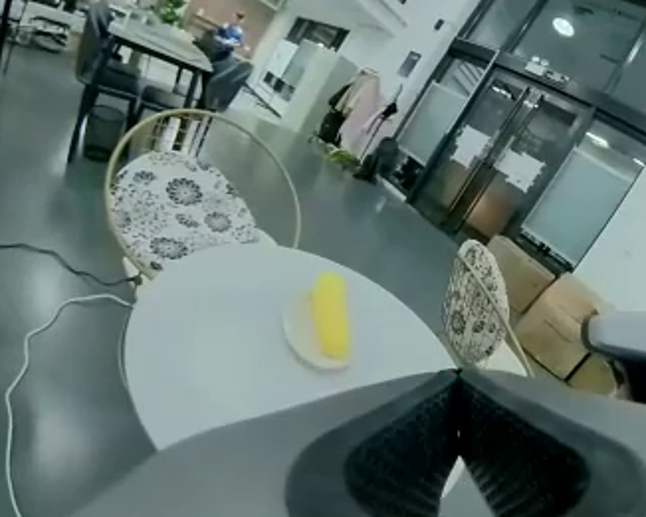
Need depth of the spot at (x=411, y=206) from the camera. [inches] 170.7 in
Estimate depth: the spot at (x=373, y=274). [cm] 239.3 cm
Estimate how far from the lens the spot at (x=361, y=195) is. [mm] 3904 mm
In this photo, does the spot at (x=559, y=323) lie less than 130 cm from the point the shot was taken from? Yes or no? no
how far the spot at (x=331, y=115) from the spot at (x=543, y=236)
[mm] 3685 mm
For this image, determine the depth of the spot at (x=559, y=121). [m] 2.705 m
